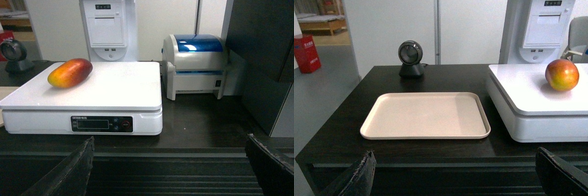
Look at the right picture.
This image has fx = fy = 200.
Query: Is the mango located at [561, 74] less than 98cm from where the fingers end? Return a boolean.
Result: true
